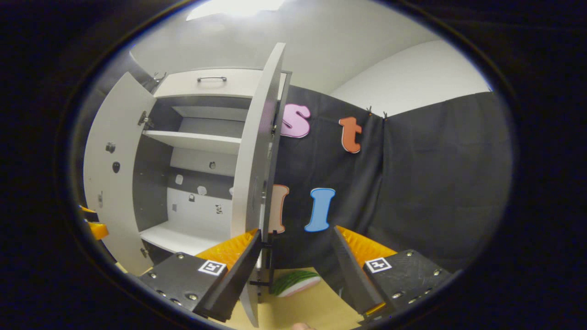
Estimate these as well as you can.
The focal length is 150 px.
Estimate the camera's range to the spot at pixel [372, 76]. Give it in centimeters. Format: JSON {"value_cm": 123.7}
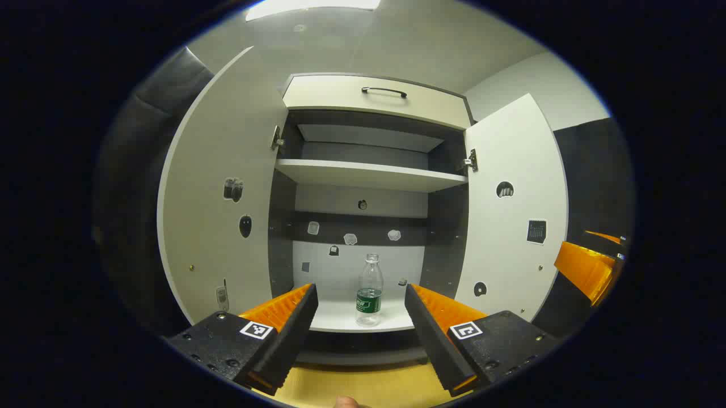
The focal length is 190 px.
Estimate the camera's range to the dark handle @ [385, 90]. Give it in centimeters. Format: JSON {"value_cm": 37.4}
